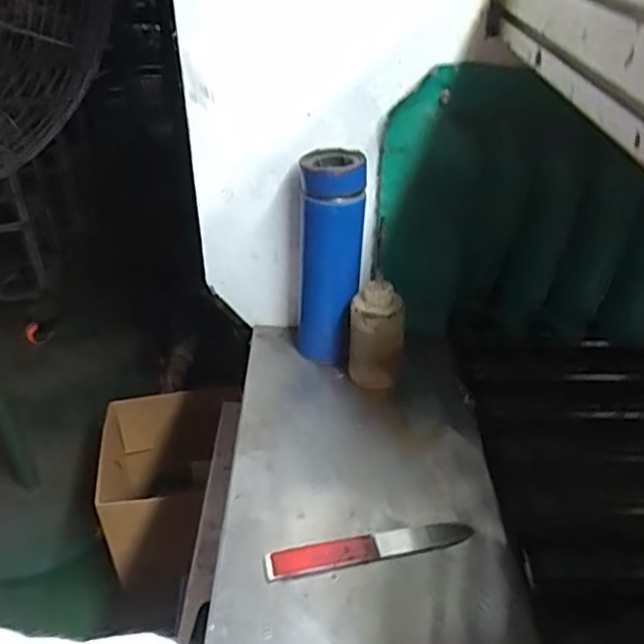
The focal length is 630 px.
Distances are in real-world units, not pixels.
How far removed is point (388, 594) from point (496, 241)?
0.37 m

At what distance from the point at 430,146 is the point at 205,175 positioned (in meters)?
0.23

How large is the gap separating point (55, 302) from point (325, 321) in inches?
60.00

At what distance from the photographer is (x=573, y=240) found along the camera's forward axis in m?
0.67

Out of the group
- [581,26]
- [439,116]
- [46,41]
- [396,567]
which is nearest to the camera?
[581,26]

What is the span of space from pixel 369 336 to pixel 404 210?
138 mm

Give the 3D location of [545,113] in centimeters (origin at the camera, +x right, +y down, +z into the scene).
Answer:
(21.1, -19.7, 59.1)

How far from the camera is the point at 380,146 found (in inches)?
24.39

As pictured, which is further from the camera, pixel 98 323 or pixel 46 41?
pixel 98 323

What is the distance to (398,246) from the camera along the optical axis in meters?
0.65

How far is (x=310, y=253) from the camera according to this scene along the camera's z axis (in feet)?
2.16

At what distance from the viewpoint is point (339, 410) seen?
0.63 m

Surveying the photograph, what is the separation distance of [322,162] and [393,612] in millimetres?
391

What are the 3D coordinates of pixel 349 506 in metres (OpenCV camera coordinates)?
(0.024, 0.156, 0.528)

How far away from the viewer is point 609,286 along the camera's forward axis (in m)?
0.71

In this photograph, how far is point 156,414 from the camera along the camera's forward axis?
1.20 meters

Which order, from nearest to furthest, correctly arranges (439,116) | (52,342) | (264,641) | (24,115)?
(264,641) < (439,116) < (24,115) < (52,342)

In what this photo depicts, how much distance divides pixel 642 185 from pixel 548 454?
0.29 m

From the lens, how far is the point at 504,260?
0.67 meters

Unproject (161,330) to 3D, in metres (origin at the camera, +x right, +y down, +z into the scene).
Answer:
(-0.488, 0.025, 1.906)

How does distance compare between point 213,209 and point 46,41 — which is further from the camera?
point 46,41

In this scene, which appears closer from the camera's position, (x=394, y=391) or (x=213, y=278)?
(x=394, y=391)

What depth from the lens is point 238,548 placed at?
49.0 centimetres
